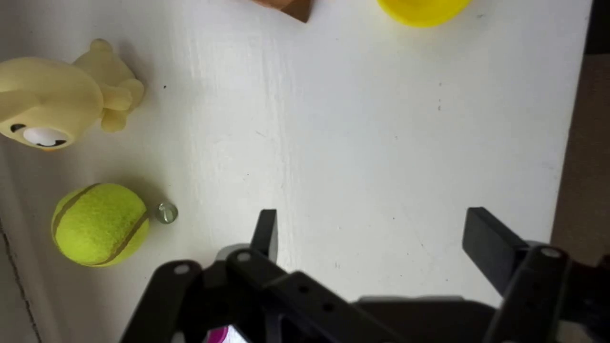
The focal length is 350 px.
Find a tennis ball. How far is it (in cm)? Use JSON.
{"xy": [100, 218], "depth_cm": 24.3}
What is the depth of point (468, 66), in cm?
22.4
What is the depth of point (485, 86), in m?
0.225
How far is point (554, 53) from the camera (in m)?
0.213
